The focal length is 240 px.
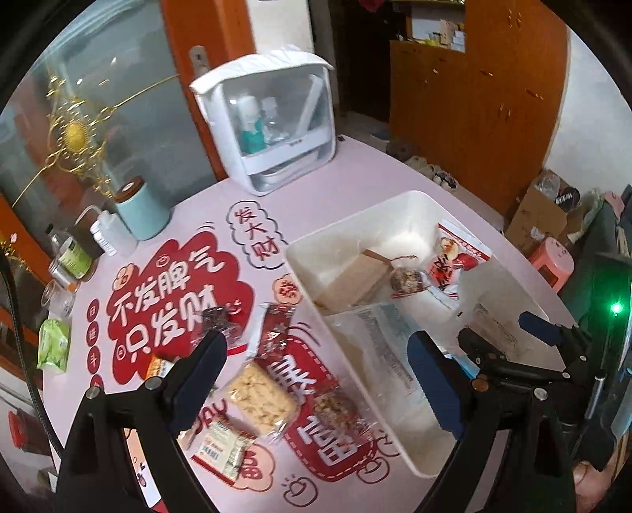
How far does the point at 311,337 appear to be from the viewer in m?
0.328

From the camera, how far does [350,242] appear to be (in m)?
0.365

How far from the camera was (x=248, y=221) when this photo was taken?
48.6 cm

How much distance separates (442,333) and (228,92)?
1.742 ft

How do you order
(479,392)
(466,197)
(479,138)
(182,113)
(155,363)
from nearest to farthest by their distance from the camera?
(479,392) → (155,363) → (182,113) → (479,138) → (466,197)

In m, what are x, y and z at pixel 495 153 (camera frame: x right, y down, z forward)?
(1.258, -0.794, 1.193)

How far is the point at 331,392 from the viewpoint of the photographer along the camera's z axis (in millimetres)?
262

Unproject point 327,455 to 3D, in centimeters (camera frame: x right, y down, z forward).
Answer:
(1.6, 22.6, 23.0)

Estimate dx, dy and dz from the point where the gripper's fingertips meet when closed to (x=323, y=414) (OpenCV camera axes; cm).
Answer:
(1.1, 13.2, 11.0)

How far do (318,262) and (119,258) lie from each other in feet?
1.731

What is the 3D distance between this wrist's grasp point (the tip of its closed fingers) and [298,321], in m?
0.219

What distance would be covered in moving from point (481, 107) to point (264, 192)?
5.339ft

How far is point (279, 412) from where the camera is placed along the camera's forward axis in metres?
0.242

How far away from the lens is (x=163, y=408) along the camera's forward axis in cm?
6.1

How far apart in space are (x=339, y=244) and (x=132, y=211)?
1.536ft

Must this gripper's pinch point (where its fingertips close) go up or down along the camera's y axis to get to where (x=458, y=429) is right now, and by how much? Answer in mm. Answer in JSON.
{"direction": "down", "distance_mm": 18}

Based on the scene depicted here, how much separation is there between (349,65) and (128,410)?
134.42 inches

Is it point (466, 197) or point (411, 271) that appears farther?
point (466, 197)

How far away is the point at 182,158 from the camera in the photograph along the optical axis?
0.539 meters

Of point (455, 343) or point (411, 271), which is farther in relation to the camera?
point (411, 271)

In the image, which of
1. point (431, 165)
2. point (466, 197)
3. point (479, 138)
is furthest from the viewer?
point (431, 165)

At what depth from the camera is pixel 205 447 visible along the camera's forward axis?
9.02 inches

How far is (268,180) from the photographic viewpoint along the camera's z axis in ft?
1.650

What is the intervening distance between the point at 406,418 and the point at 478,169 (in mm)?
1848

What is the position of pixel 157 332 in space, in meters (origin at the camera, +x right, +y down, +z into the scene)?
(-0.276, 0.113, 0.352)

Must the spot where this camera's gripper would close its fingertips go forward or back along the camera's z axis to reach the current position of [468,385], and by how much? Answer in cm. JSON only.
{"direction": "back", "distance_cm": 6.4}
